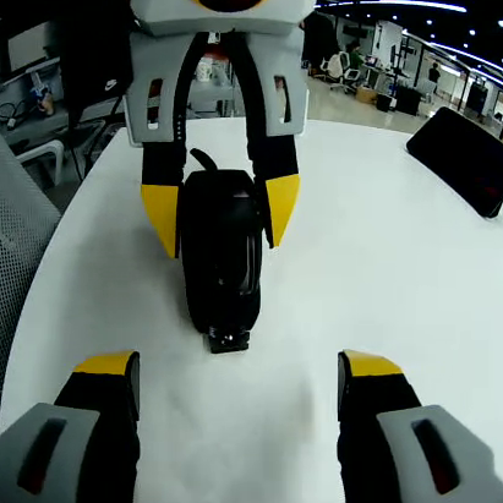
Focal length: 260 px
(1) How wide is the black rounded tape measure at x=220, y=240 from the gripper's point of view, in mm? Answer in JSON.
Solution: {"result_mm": 43}
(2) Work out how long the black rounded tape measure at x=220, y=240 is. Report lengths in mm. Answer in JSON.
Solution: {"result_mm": 110}
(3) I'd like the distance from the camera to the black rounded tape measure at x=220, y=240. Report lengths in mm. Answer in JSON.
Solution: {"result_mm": 127}
